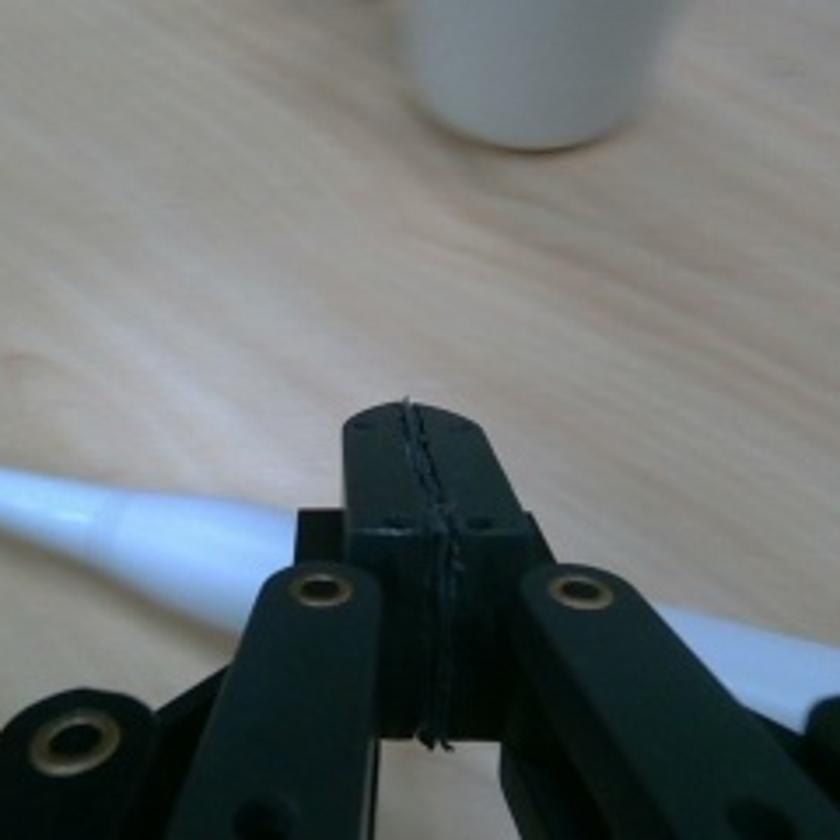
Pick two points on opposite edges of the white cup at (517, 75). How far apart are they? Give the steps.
Physical span: about 6.1 cm
Opposite edges: (414, 75), (649, 75)
Span in the image = 649 - 414 = 235 px
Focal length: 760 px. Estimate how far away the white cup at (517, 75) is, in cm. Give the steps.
Distance = focal length * physical span / span in the image = 760 * 6.1 / 235 = 19.7 cm
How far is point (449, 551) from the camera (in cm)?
7.7
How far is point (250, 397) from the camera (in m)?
0.174
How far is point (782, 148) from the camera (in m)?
0.206
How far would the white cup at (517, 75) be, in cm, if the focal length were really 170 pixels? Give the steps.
Distance = focal length * physical span / span in the image = 170 * 6.1 / 235 = 4.4 cm
